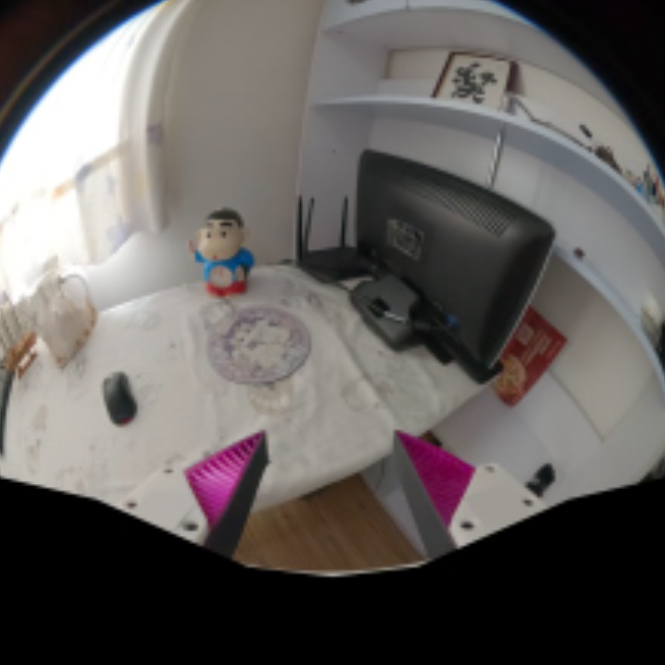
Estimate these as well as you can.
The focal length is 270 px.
1. How far away does the surface at (340, 224) sit from the point where this was shot?
101.5 cm.
2. Say the depth of the surface at (157, 410).
39.0 cm.
3. The surface at (248, 385) closer than the surface at (364, 459)?
No.
4. In the actual world, the surface at (144, 507) is how far from the surface at (364, 459)?
38.9 cm.
5. Let me know the depth of the surface at (413, 337).
57.6 cm.
6. Find the real distance, not the image one, between the surface at (340, 224) and the surface at (413, 337).
64.3 cm.
7. Looking at this photo, is the surface at (477, 260) or the surface at (144, 507) farther from where the picture was taken?
The surface at (477, 260).
